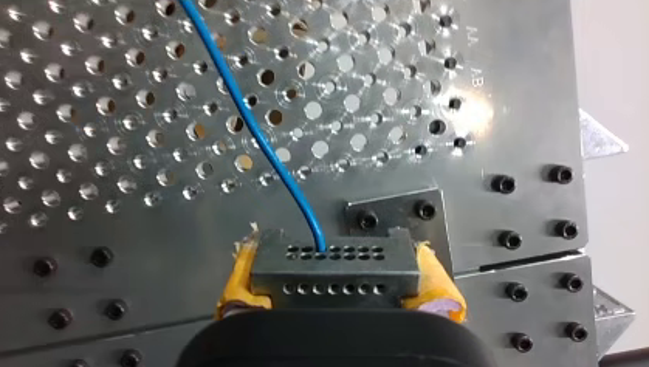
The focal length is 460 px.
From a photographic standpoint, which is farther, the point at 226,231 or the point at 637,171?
the point at 637,171

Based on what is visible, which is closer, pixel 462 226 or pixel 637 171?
pixel 462 226

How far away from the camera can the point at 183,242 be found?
24.5 cm

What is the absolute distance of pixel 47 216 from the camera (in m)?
0.24

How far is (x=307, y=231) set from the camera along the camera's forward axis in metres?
0.24

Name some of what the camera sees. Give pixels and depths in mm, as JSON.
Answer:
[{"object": "grey connector", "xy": [330, 268], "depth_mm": 109}]

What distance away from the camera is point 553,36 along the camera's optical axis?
231 mm

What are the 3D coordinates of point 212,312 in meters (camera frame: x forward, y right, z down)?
(0.251, -0.060, 0.070)

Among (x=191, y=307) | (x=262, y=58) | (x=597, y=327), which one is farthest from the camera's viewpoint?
(x=597, y=327)

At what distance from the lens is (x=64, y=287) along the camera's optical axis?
24.8 centimetres

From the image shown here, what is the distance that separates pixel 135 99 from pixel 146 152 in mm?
26

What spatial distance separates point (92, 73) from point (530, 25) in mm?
215

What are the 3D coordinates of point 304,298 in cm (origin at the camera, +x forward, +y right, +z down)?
(10.9, -0.5, 2.7)

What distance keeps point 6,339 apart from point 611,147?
34.7 centimetres

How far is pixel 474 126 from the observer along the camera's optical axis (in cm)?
23.8

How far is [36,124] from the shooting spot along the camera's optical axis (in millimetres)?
234

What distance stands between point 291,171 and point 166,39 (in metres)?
0.09

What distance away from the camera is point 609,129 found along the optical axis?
0.870ft
